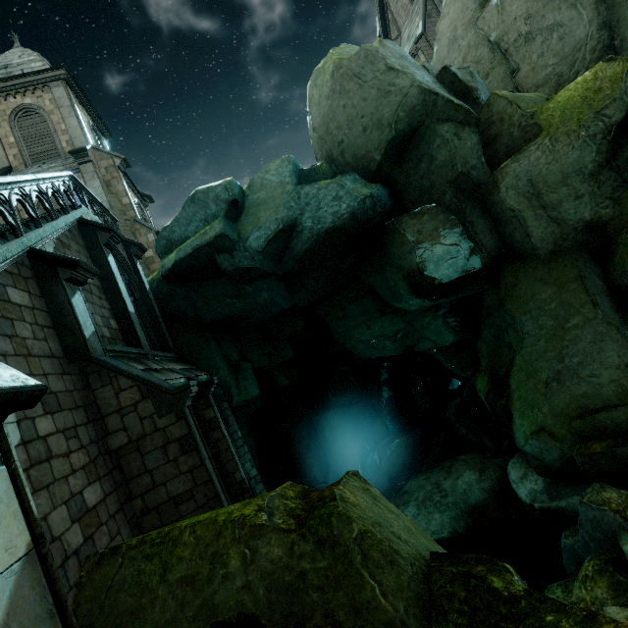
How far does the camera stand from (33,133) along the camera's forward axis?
17594 mm

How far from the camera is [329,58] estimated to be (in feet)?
34.6

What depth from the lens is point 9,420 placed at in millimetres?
4250

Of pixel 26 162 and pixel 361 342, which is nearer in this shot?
pixel 361 342

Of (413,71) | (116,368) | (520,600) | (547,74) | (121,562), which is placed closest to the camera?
(520,600)

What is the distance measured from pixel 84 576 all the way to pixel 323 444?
838 inches

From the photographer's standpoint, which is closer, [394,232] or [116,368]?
[116,368]

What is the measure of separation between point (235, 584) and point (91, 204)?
13.3 m

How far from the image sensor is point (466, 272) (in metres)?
9.69

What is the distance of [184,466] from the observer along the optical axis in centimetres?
617

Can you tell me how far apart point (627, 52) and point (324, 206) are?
10096 millimetres

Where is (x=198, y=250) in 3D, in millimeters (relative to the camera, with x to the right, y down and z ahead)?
(-4148, -2277, 11297)

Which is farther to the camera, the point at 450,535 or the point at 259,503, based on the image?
the point at 450,535

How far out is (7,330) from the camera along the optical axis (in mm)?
4922

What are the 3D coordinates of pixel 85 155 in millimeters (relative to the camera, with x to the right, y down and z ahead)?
(-12079, -8390, 16625)

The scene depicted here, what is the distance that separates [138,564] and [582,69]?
16244 mm

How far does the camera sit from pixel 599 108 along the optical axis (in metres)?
7.73

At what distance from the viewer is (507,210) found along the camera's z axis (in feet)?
29.5

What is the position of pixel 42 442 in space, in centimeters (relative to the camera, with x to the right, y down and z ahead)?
(-402, 190, 465)

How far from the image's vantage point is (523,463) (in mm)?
9758

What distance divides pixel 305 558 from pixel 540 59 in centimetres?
1579

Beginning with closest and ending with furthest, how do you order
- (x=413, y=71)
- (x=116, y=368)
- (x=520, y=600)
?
(x=520, y=600) → (x=116, y=368) → (x=413, y=71)

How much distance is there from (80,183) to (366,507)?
13.3 metres
